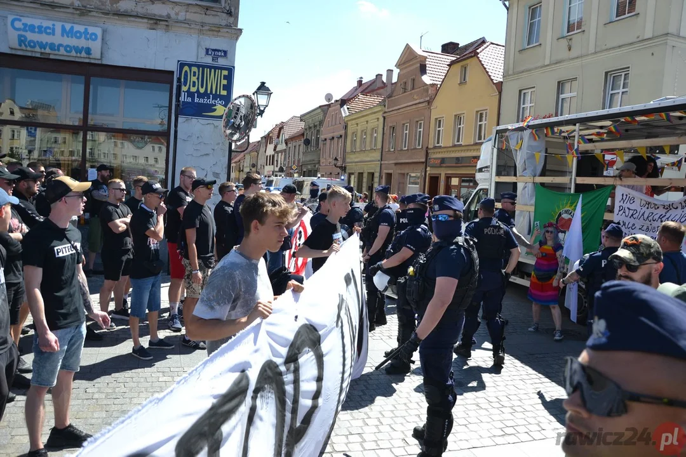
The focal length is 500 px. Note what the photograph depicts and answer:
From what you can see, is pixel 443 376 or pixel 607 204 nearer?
pixel 443 376

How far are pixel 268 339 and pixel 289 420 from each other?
505 millimetres

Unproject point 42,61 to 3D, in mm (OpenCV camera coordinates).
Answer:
(-5850, -3250, 9781)

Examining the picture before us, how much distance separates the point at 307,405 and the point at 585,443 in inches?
79.0

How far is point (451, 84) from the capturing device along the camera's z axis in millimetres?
28312

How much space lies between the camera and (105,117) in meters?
10.4

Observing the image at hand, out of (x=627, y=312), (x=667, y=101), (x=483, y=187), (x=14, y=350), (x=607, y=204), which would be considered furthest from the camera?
(x=483, y=187)

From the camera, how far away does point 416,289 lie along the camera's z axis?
13.8ft

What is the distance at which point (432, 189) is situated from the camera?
3033 cm

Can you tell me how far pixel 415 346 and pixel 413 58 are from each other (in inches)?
1254

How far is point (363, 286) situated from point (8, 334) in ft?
10.5

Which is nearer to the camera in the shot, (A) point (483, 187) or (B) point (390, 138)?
(A) point (483, 187)

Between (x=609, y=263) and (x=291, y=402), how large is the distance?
15.5 ft

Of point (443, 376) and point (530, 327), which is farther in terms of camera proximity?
point (530, 327)

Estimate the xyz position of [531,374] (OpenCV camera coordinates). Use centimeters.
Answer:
(223, 172, 594)

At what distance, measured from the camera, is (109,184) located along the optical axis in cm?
602

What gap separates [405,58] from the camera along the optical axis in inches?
1336

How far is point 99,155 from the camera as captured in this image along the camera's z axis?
10.5 m

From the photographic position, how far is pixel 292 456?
2754mm

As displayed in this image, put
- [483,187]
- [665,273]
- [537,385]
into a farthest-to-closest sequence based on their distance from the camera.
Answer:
[483,187] > [537,385] > [665,273]

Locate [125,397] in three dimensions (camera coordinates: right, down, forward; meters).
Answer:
(-1.96, 1.52, 4.52)

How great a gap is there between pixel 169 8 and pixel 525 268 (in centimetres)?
865

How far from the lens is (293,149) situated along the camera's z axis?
63.0 m
